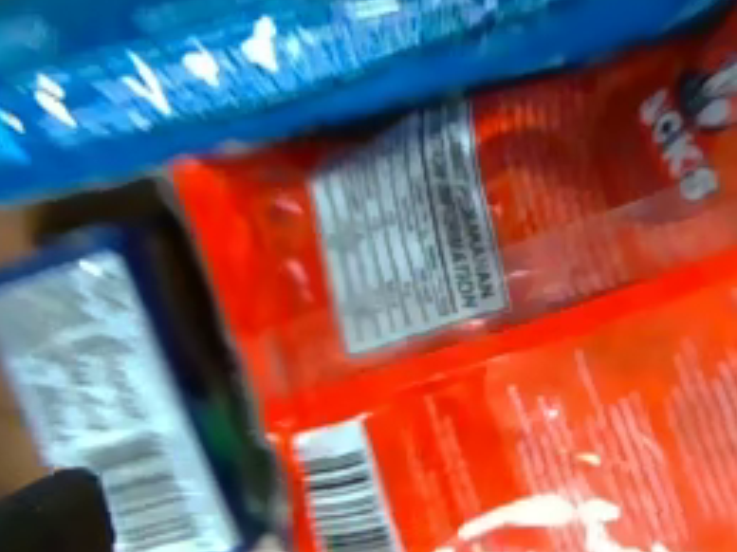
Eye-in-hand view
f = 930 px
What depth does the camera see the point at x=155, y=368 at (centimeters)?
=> Approximately 20.0 cm.
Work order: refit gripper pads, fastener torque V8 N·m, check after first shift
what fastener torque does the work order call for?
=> V8 N·m
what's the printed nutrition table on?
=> the red packet
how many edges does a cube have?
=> 12
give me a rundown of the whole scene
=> Shiny packaged goods are crowded together in a blurry close-up. A red-orange wrapper with a white information panel and a barcode fills most of the right side, with a bright blue package across the top. At the left is a dark blue item with a white label, and a black gripper tip shows in the bottom left corner.
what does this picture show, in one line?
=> A blurry close-up of packaged goods, mainly a glossy red wrapper, with blue packaging above it and a white-labelled item to the left.
